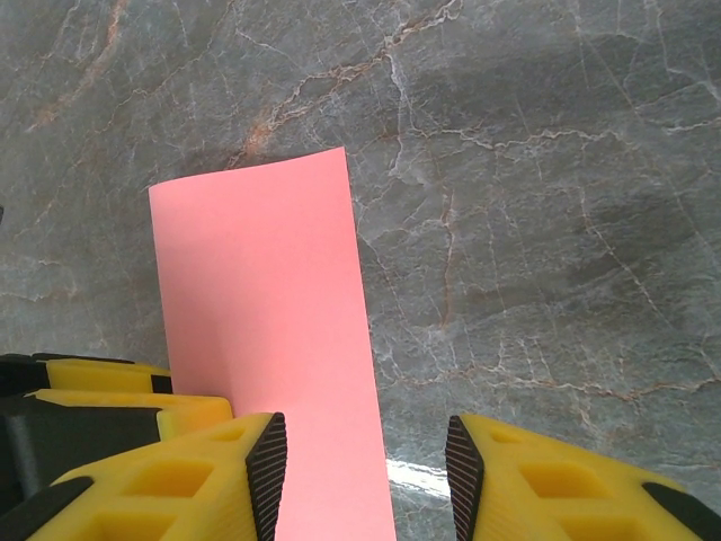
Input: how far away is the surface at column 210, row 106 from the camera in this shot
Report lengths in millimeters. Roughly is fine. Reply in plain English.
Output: About 185 mm from the camera.
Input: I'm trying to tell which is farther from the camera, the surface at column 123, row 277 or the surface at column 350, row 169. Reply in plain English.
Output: The surface at column 123, row 277 is farther.
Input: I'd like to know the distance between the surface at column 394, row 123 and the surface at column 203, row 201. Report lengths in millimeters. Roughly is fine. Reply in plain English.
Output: Just about 88 mm.
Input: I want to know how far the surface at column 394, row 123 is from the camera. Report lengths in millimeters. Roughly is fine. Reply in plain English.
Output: 144 mm or so.
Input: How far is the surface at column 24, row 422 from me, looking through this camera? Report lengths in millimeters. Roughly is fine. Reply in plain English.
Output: 114 mm or so.
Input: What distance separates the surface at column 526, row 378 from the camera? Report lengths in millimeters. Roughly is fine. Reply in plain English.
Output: 129 mm or so.
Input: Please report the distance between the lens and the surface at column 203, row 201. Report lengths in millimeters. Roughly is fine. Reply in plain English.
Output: 183 mm.
